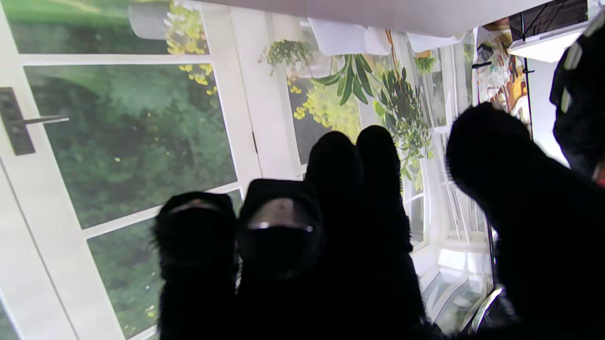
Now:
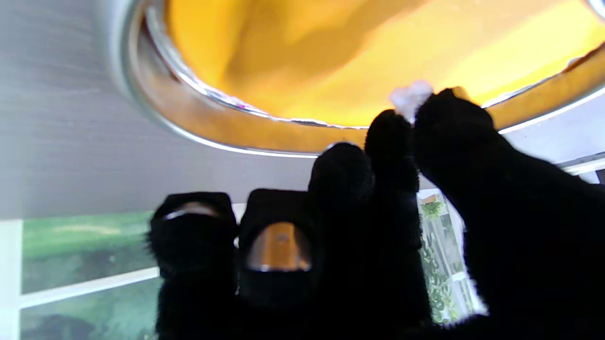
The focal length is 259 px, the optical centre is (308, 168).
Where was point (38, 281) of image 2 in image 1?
[31, 44]
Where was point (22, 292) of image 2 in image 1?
[19, 50]
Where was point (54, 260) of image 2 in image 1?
[41, 27]
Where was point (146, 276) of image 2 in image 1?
[136, 61]
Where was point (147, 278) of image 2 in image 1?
[138, 64]
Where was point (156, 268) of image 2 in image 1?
[144, 55]
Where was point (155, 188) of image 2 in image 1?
out of view
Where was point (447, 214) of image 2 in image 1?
[439, 72]
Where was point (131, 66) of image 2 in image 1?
out of view
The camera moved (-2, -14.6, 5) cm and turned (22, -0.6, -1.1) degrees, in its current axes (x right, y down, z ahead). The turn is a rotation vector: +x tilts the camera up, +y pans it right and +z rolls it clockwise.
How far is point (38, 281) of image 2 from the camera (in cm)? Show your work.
Match in image 1: (31, 44)
Lens distortion: too large to triangulate
Depth by eye ≈ 26.5 cm
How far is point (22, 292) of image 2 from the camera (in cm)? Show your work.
Match in image 1: (19, 50)
Lens distortion: too large to triangulate
Depth by eye ≈ 25.6 cm
